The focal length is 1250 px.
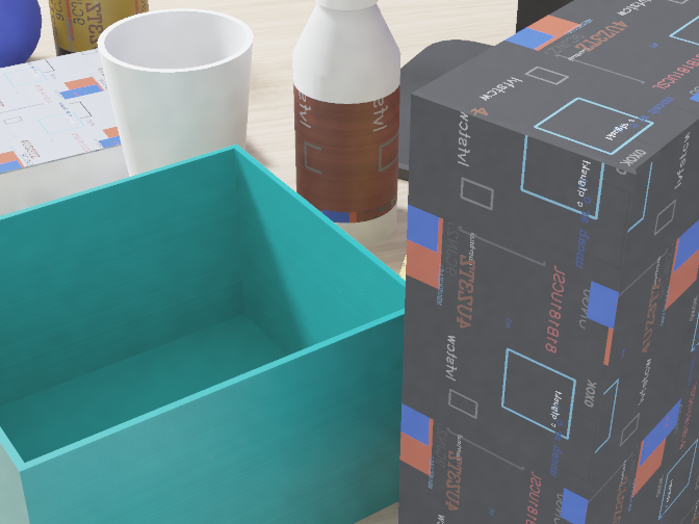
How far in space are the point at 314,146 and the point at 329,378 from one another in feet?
0.65

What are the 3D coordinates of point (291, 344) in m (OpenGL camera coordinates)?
(-0.025, -0.036, -0.538)

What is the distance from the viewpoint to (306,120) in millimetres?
592

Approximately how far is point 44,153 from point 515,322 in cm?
39.3

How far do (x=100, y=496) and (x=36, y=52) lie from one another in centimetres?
49.2

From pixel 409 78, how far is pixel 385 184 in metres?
0.17

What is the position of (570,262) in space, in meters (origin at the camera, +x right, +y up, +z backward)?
(0.053, 0.000, -0.298)

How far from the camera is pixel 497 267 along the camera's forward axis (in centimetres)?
31.4

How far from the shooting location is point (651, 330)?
0.32 meters

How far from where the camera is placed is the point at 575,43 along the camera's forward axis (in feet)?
1.08

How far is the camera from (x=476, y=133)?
29.9 cm

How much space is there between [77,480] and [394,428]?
0.409 feet

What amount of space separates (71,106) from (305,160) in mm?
163

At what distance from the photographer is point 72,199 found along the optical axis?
491mm

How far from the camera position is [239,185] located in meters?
0.53

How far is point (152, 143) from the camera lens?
1.918ft

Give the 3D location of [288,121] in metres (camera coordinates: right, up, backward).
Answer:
(-0.036, 0.083, -0.736)

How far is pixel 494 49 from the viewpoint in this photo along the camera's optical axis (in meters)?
0.33

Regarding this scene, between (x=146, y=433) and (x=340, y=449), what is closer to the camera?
(x=146, y=433)
